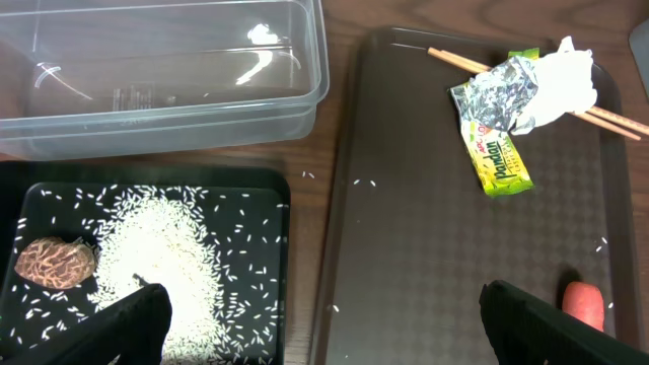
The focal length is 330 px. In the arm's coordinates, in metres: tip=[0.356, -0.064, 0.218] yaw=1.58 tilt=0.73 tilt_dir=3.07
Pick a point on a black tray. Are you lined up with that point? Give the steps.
Black tray: pixel (255, 183)
Spot straight below the gripper: (308, 282)
Gap right in the image ~ -0.056 m
Gap up in the image ~ 0.096 m
Image right, in the arm's axes = (cos(yaw), sin(yaw)) = (cos(1.58), sin(1.58)) = (-0.009, 1.000)
Image up, in the arm's axes = (-sin(yaw), cos(yaw)) = (-1.000, -0.009)
Move = gap right * image right + gap up * image up = -0.056 * (-0.009, 1.000) + 0.096 * (-1.000, -0.009) = (-0.095, -0.057) m
Goal = tip + move = (0.356, -0.064) + (-0.095, -0.057) = (0.261, -0.121) m
Length of the move = sqrt((-0.095)**2 + (-0.057)**2) = 0.111 m
Lined up (within 0.02 m)? 0.111 >= 0.02, so no
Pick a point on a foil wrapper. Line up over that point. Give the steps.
Foil wrapper: pixel (497, 152)
Spot straight below the gripper: (308, 282)
Gap right in the image ~ 0.193 m
Gap up in the image ~ 0.132 m
Image right, in the arm's axes = (cos(yaw), sin(yaw)) = (cos(1.58), sin(1.58)) = (-0.009, 1.000)
Image up, in the arm's axes = (-sin(yaw), cos(yaw)) = (-1.000, -0.009)
Move = gap right * image right + gap up * image up = 0.193 * (-0.009, 1.000) + 0.132 * (-1.000, -0.009) = (-0.134, 0.192) m
Goal = tip + move = (0.356, -0.064) + (-0.134, 0.192) = (0.222, 0.128) m
Length of the move = sqrt((-0.134)**2 + 0.192**2) = 0.234 m
Lined up before the move (within 0.02 m)? 0.234 >= 0.02, so no
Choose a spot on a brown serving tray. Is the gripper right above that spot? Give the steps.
Brown serving tray: pixel (426, 233)
Spot straight below the gripper: (308, 282)
Gap right in the image ~ 0.115 m
Gap up in the image ~ 0.048 m
Image right, in the arm's axes = (cos(yaw), sin(yaw)) = (cos(1.58), sin(1.58)) = (-0.009, 1.000)
Image up, in the arm's axes = (-sin(yaw), cos(yaw)) = (-1.000, -0.009)
Move = gap right * image right + gap up * image up = 0.115 * (-0.009, 1.000) + 0.048 * (-1.000, -0.009) = (-0.049, 0.115) m
Goal = tip + move = (0.356, -0.064) + (-0.049, 0.115) = (0.307, 0.051) m
Length of the move = sqrt((-0.049)**2 + 0.115**2) = 0.125 m
Lined up (within 0.02 m)? 0.125 >= 0.02, so no
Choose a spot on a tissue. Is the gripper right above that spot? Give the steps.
Tissue: pixel (558, 81)
Spot straight below the gripper: (308, 282)
Gap right in the image ~ 0.249 m
Gap up in the image ~ 0.200 m
Image right, in the arm's axes = (cos(yaw), sin(yaw)) = (cos(1.58), sin(1.58)) = (-0.009, 1.000)
Image up, in the arm's axes = (-sin(yaw), cos(yaw)) = (-1.000, -0.009)
Move = gap right * image right + gap up * image up = 0.249 * (-0.009, 1.000) + 0.200 * (-1.000, -0.009) = (-0.202, 0.247) m
Goal = tip + move = (0.356, -0.064) + (-0.202, 0.247) = (0.154, 0.183) m
Length of the move = sqrt((-0.202)**2 + 0.247**2) = 0.319 m
Lined up (within 0.02 m)? 0.319 >= 0.02, so no
